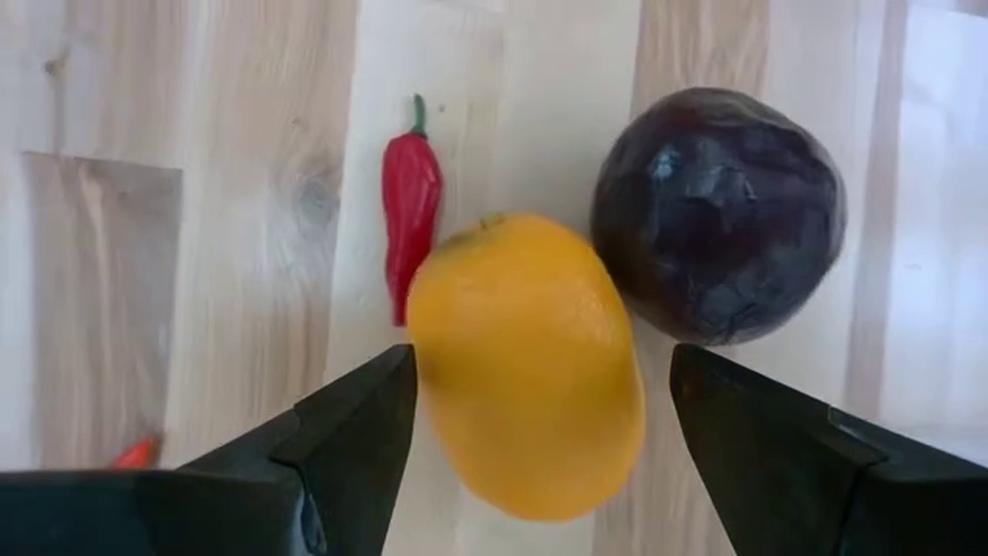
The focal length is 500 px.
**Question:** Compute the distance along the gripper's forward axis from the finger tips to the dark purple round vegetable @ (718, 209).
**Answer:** 1.4 centimeters.

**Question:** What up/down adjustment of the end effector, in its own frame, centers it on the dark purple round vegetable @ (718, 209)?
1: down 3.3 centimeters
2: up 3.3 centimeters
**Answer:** 2

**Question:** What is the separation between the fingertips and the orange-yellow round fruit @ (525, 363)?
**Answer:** 0.5 centimeters.

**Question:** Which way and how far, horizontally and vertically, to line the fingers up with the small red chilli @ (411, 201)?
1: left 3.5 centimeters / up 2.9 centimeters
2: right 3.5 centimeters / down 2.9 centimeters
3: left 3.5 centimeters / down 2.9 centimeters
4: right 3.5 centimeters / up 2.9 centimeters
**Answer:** 1

